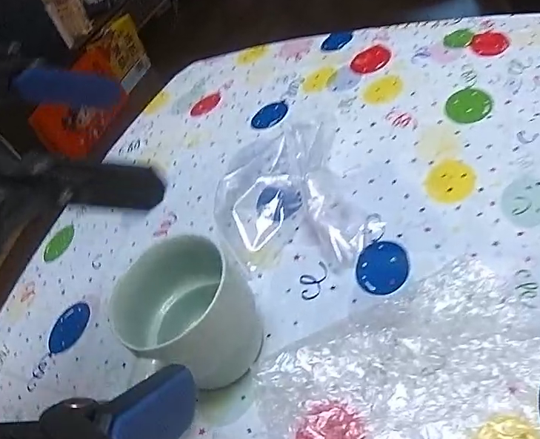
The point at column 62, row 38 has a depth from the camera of 240.7 cm.
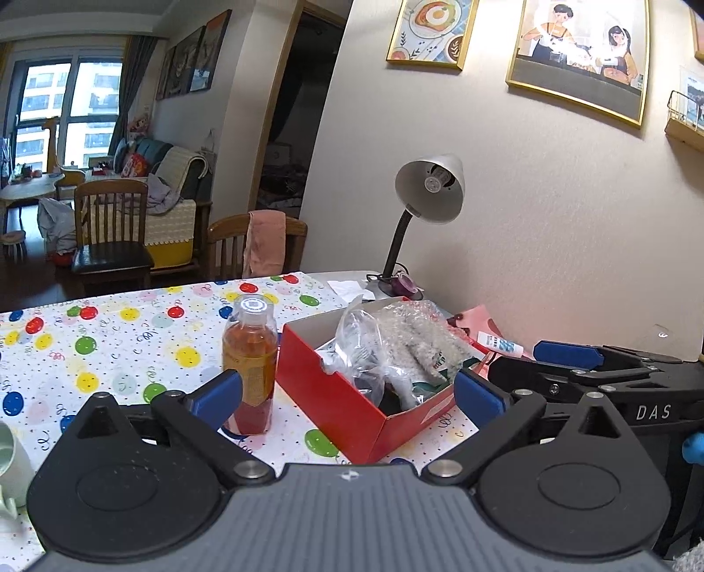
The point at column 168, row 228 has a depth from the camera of 176.5 cm.
